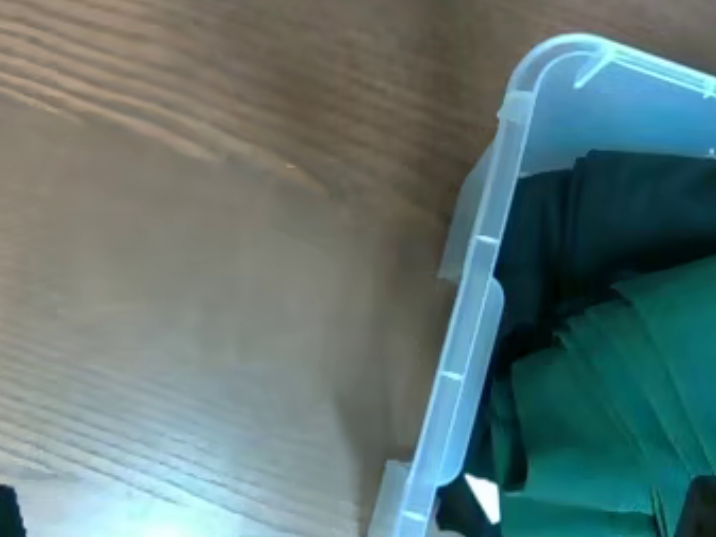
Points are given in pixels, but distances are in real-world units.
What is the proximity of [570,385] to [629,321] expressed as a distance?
0.112ft

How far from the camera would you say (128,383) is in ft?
1.170

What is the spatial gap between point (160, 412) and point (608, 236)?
240 millimetres

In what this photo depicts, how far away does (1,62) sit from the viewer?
0.362 m

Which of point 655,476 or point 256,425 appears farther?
point 256,425

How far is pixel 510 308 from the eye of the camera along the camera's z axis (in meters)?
0.335

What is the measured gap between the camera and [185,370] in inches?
14.22

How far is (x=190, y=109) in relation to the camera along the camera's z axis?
1.224 feet

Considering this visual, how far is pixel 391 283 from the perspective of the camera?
0.380 m

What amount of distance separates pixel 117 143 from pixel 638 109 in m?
0.259

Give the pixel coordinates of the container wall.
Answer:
[468,357]

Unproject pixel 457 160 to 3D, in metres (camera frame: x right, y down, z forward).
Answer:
(0.056, -0.061, 0.391)

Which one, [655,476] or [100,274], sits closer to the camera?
[655,476]

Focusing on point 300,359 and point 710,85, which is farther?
point 300,359

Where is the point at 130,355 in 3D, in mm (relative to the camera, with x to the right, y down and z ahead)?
(-120, 46, 358)

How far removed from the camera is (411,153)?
15.25 inches

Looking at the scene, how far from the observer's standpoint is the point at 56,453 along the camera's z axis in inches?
13.73

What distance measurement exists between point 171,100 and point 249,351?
14.2 cm
